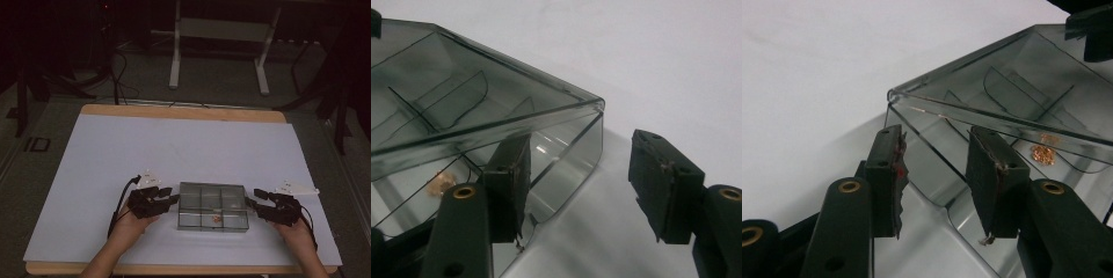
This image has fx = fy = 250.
From the camera, how far is the surface at (835, 143)? Answer in a sentence. Relative to the camera, the surface at (835, 143) sits at a depth of 166 millimetres.
camera distance: the surface at (795, 36) less than the surface at (1106, 240)? Write 1 for yes and 0 for no. 0
How far off is the surface at (889, 258) from whoever took this picture? Answer in a sentence. The picture puts the surface at (889, 258) at a depth of 135 millimetres.
